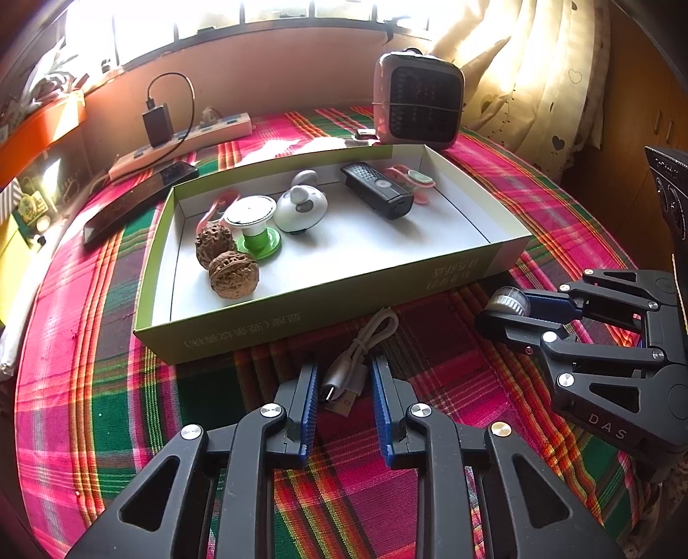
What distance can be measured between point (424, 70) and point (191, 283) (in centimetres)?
32.2

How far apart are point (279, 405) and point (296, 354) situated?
0.167ft

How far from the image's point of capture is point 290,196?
0.578 ft

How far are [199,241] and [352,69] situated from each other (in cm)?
52.8

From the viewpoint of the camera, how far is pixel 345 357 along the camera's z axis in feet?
0.40

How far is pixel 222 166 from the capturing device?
263 mm

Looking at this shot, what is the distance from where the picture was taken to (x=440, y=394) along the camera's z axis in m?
0.12

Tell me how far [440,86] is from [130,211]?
1.236 feet

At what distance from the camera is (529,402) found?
112 mm

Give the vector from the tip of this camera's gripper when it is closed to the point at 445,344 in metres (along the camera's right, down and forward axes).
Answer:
(0.056, -0.006, 0.005)

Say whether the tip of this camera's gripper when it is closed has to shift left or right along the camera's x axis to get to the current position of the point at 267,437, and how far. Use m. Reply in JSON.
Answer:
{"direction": "left", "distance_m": 0.023}

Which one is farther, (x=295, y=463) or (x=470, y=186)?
(x=470, y=186)

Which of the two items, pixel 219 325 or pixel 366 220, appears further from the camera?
pixel 366 220

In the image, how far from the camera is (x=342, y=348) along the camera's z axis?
0.439 ft

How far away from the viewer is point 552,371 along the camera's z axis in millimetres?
83

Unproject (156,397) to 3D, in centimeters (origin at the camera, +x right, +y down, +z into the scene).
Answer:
(-10.1, 5.7, 10.9)

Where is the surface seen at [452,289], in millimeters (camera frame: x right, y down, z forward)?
(69, -2, 160)

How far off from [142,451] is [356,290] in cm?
14.2

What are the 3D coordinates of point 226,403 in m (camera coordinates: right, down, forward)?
(-0.058, 0.054, 0.113)

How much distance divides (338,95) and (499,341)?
56.5 centimetres

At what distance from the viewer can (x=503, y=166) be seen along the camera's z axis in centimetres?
30.9

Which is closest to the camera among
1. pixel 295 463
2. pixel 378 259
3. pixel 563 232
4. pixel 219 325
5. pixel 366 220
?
pixel 295 463

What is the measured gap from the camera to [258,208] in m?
0.15

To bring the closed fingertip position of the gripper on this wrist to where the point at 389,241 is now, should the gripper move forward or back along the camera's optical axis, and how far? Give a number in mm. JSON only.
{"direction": "forward", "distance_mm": 52}

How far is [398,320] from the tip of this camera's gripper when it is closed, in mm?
39

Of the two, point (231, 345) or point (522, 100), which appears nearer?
point (231, 345)

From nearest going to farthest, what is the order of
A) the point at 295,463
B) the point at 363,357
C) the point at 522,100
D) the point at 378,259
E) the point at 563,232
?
1. the point at 295,463
2. the point at 363,357
3. the point at 378,259
4. the point at 563,232
5. the point at 522,100
